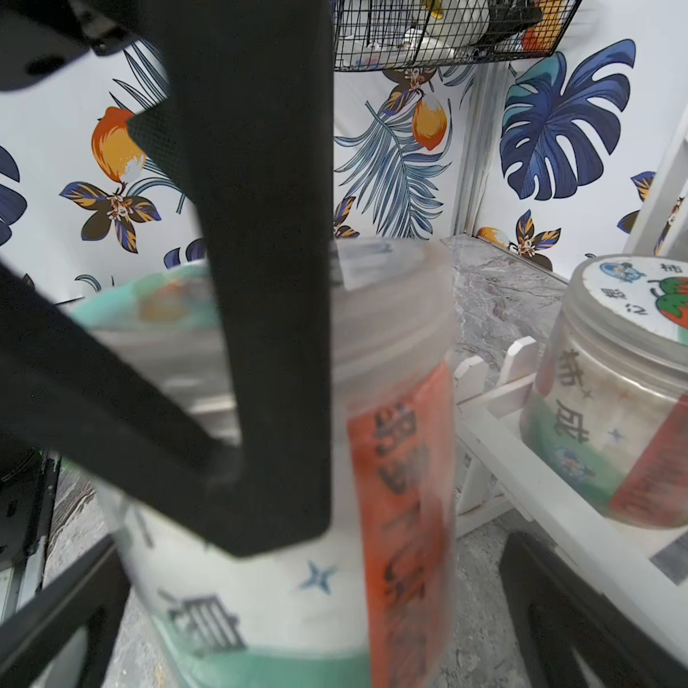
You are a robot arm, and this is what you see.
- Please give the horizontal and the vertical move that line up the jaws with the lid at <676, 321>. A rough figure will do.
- Right 133 millimeters and up 28 millimeters
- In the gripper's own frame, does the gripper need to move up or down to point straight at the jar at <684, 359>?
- Up
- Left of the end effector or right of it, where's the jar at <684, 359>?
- Right
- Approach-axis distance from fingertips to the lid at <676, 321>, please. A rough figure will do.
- 70 millimeters
